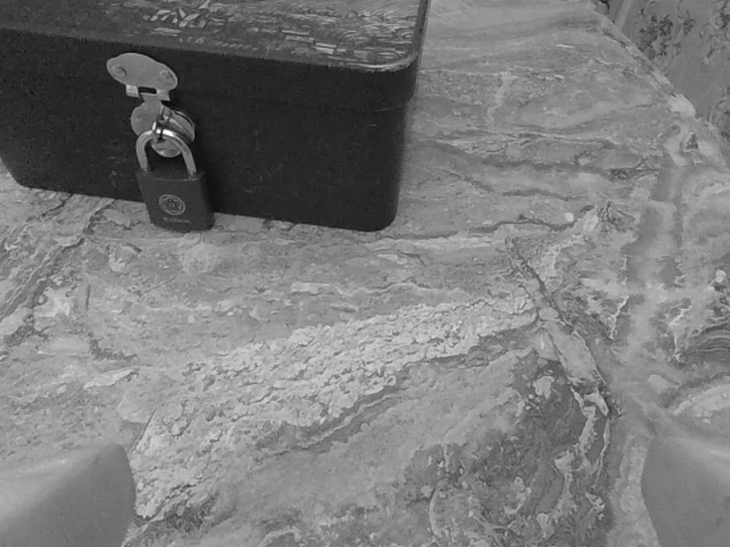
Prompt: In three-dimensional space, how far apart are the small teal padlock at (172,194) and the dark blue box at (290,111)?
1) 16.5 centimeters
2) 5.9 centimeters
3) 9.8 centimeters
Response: 2)

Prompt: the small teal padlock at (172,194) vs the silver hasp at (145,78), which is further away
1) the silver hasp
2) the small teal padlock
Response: 2)

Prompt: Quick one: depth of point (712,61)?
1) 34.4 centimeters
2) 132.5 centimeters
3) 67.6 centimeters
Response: 1)

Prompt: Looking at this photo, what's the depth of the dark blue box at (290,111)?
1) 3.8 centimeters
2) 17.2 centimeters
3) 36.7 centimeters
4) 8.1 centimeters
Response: 2)

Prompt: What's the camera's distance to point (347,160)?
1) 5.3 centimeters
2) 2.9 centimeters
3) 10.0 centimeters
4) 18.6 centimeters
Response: 4)

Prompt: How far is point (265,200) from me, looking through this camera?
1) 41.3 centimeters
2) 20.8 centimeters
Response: 2)

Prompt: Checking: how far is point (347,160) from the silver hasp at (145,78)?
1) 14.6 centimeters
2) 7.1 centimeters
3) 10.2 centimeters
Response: 2)

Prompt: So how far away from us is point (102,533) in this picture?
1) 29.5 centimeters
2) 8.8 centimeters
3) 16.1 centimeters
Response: 2)

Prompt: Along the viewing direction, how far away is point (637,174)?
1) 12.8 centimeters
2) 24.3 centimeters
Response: 2)

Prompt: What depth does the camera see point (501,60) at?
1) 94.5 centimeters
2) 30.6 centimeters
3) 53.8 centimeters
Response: 2)

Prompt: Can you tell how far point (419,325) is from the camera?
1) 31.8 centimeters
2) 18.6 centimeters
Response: 2)

